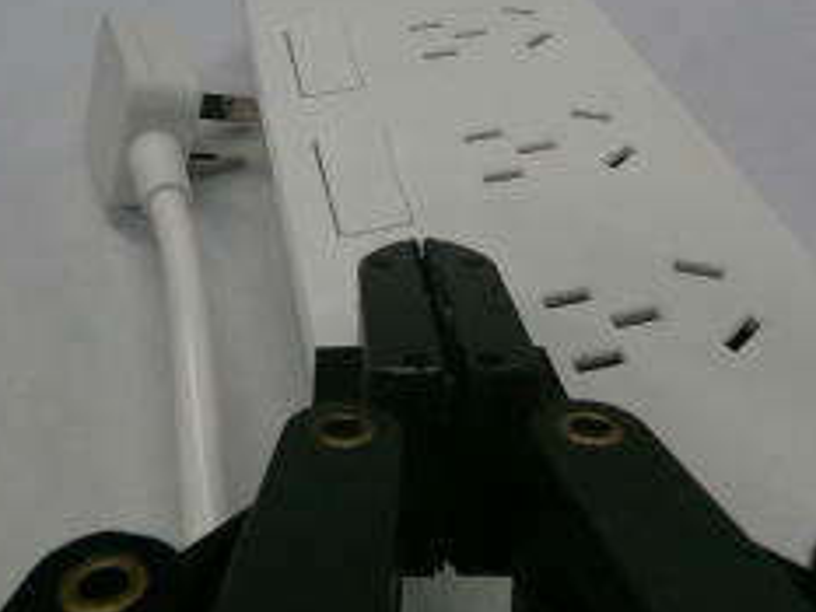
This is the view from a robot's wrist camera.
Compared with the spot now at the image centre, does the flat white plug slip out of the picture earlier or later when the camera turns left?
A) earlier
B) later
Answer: B
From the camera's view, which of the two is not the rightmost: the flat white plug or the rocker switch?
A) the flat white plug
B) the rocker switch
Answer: A
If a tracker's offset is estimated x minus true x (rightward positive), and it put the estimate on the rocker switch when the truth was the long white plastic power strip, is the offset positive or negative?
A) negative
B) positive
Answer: A
